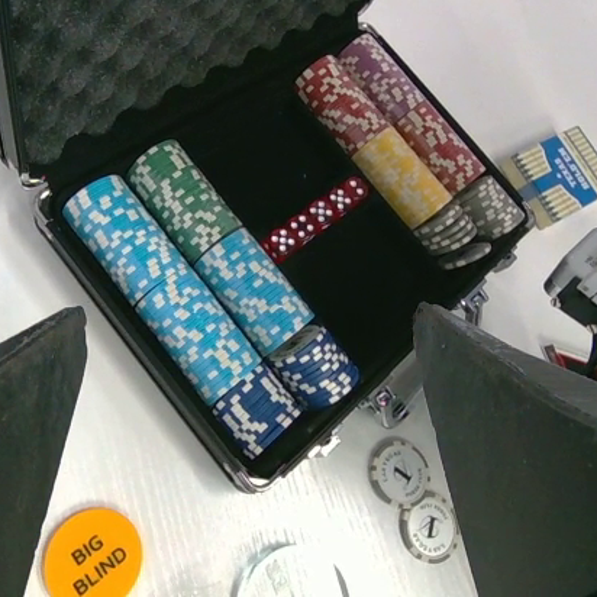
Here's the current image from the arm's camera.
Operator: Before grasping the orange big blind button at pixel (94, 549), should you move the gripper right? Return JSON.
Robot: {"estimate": false}
